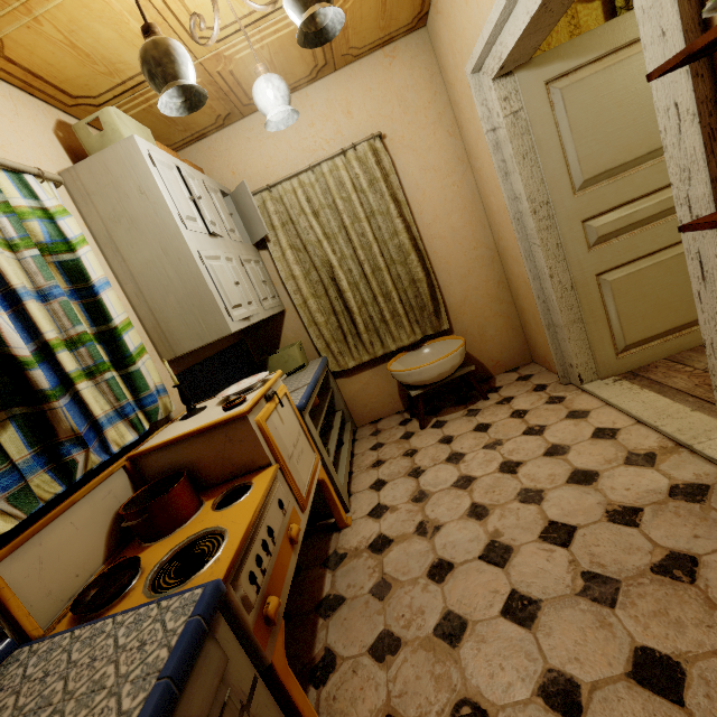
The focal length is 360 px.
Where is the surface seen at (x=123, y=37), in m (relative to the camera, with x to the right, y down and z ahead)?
(-1.20, -1.64, 1.83)

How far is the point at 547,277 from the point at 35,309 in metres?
2.78

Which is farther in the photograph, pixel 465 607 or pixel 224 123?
pixel 224 123

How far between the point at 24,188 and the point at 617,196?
10.4 feet

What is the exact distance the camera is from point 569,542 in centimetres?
153

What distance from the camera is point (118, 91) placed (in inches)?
84.9

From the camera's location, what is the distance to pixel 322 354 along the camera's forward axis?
3354 millimetres

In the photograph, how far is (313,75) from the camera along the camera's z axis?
283 centimetres

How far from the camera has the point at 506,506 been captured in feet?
6.08

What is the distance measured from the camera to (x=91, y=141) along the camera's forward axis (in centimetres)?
197

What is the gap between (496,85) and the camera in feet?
7.12

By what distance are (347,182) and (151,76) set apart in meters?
1.80

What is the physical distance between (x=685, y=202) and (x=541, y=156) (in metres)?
1.21

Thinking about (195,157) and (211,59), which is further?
(195,157)

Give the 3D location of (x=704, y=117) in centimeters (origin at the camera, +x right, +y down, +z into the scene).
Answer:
(101, -70, 105)

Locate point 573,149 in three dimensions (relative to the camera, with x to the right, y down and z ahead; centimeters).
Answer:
(133, -129, 221)

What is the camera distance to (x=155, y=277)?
2.01 metres

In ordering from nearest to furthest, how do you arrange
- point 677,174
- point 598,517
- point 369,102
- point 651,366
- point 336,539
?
point 677,174 < point 598,517 < point 336,539 < point 651,366 < point 369,102

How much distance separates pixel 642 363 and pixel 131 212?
11.0ft

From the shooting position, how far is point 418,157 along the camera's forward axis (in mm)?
3025

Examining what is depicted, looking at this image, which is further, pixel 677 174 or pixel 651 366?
pixel 651 366

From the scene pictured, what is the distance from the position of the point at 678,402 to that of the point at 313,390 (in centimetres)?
220

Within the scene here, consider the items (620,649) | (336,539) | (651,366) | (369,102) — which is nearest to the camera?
(620,649)
